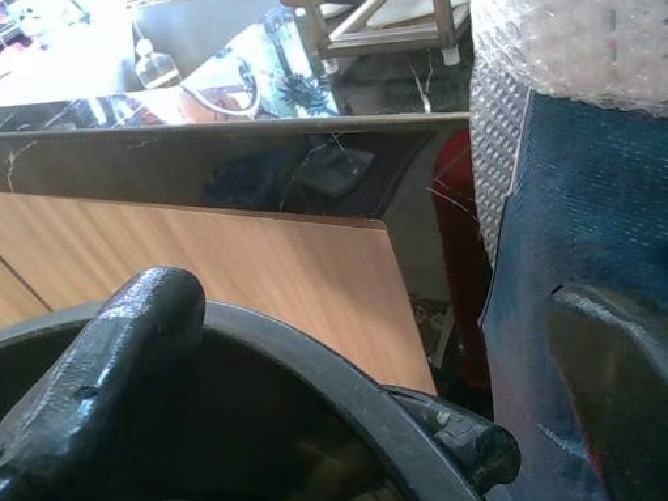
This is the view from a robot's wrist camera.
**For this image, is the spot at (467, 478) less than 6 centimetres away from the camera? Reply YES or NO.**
NO.

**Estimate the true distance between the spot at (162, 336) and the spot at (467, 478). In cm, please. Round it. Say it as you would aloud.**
Five centimetres.

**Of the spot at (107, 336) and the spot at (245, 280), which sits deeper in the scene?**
The spot at (245, 280).

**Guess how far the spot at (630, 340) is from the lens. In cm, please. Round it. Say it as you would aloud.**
Eight centimetres.

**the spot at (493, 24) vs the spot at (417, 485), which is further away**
The spot at (493, 24).

